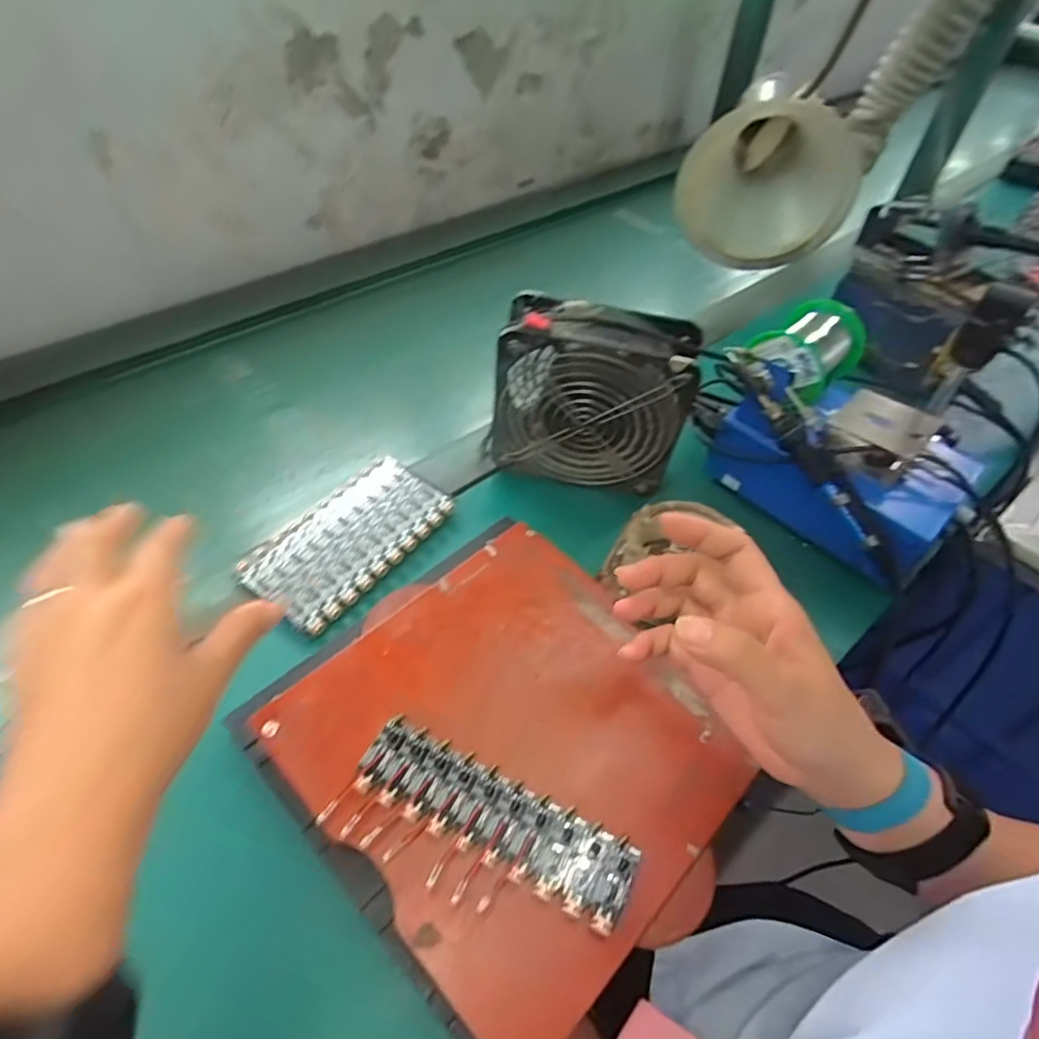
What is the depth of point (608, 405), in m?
0.470
